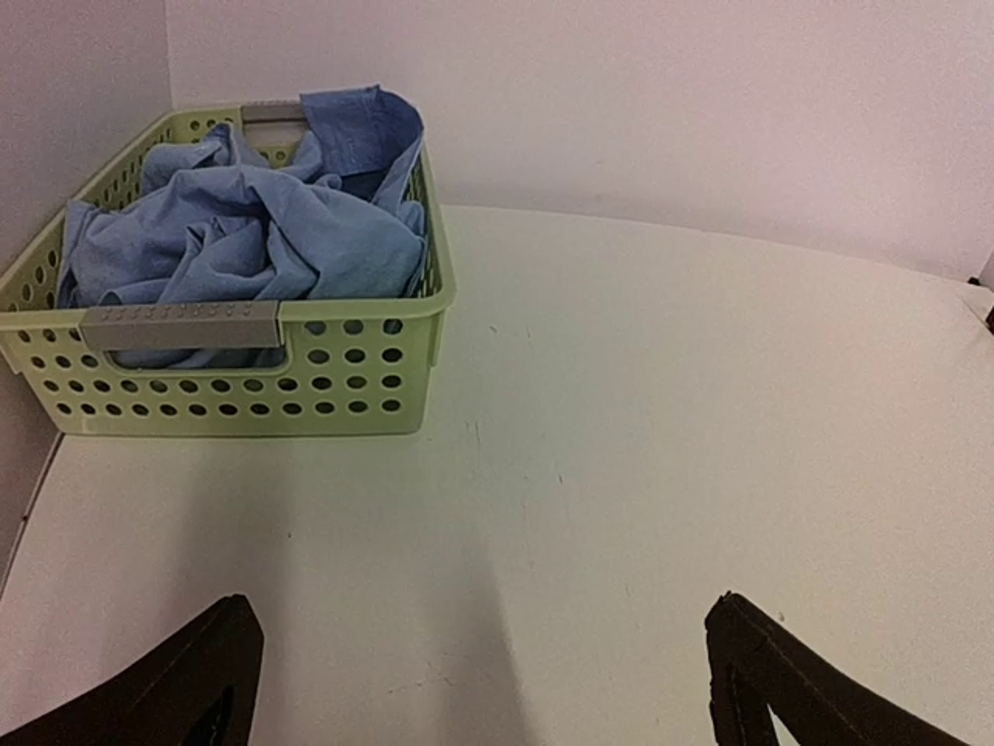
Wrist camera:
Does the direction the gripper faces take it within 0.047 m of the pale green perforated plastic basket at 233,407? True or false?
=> False.
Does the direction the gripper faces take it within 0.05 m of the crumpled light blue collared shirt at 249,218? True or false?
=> False.
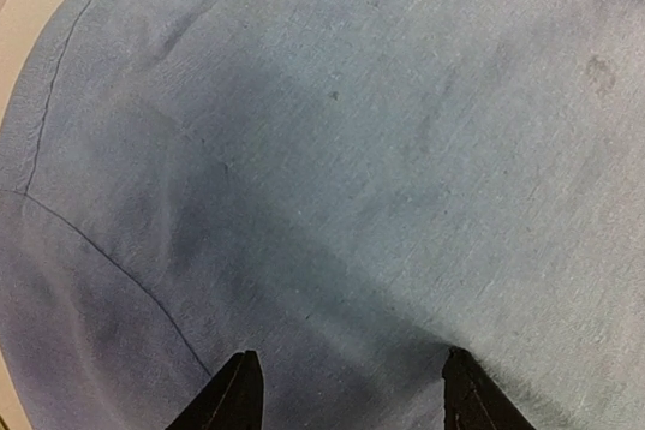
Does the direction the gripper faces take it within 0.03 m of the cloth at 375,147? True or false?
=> False.
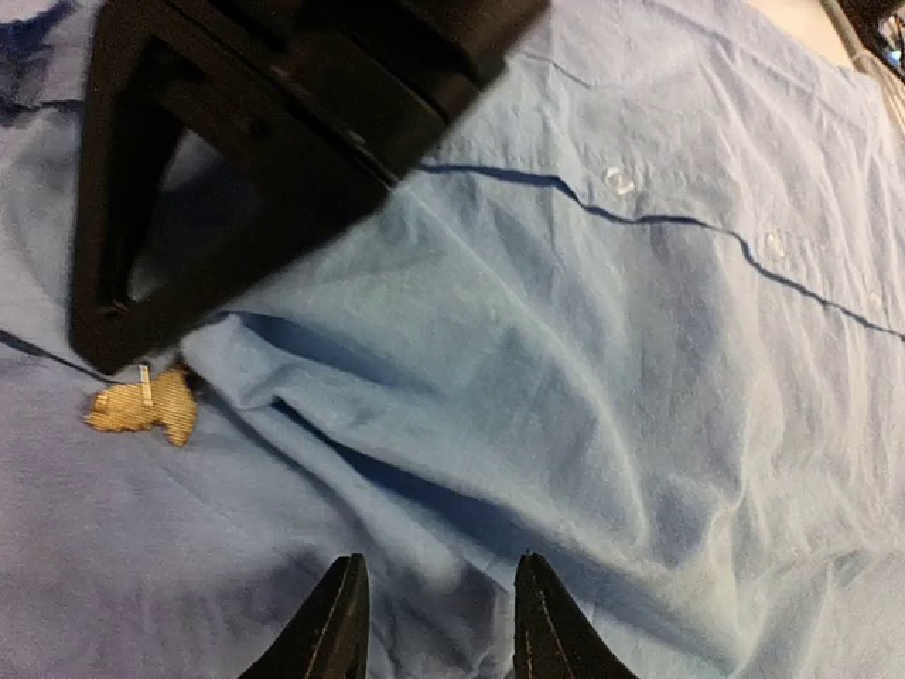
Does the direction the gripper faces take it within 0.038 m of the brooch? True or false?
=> False.
